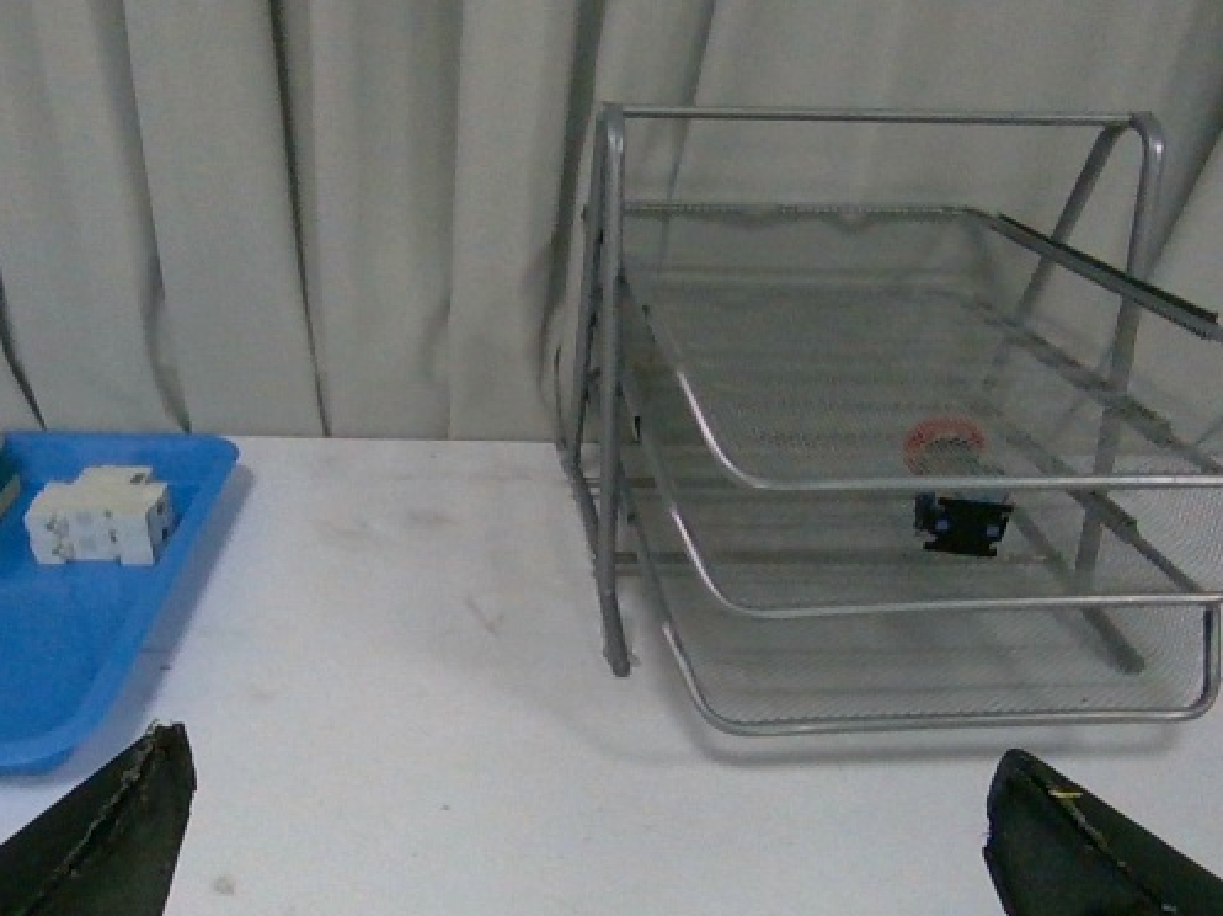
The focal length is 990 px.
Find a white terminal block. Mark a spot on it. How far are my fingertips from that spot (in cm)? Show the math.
Where the fingertips would meet: pixel (570, 741), depth ~ 10.2 cm
White terminal block: pixel (109, 513), depth ~ 56.6 cm
Forward = object depth - fingertip depth = 56.6 - 10.2 = 46.4 cm
Right of the fingertips ~ -22.5 cm
Down from the fingertips ~ -3.3 cm
Distance = sqrt(forward**2 + right**2 + down**2) = sqrt(46.4**2 + (-22.5)**2 + (-3.3)**2) = 51.7 cm
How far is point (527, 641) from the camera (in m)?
0.54
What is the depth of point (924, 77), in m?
0.60
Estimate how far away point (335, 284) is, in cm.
66.7
